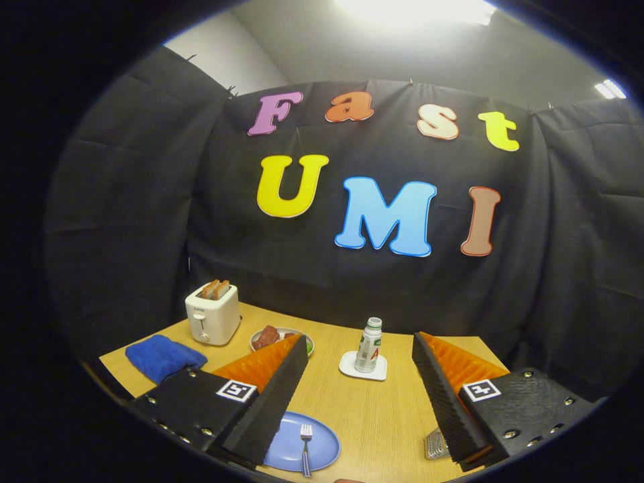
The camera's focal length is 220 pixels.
Q: Please tell me the depth of the small capped bottle at column 369, row 345 as seen from the camera.
[A] 49.8 cm
[B] 193.2 cm
[C] 380.6 cm
[D] 98.1 cm
A: A
Q: How far is point column 236, row 310 located from the small capped bottle at column 369, row 345?
[A] 99.2 cm
[B] 204.2 cm
[C] 23.4 cm
[D] 48.2 cm
A: D
Q: Report the depth value at point column 525, row 205.
[A] 56.3 cm
[B] 79.8 cm
A: A
Q: depth from camera for point column 370, row 282
[A] 139.0 cm
[B] 78.6 cm
[C] 44.5 cm
A: B
Q: Guess how far point column 530, row 255 is from the lens.
[A] 35.5 cm
[B] 54.9 cm
[C] 22.9 cm
[D] 85.0 cm
A: B
Q: What distance is point column 441, row 330 from the camera at?
[A] 16.2 cm
[B] 7.7 cm
[C] 34.0 cm
[D] 71.4 cm
A: D
Q: Please report the distance between the lens and point column 236, row 310.
[A] 71.6 cm
[B] 48.0 cm
[C] 32.2 cm
[D] 106.9 cm
A: A
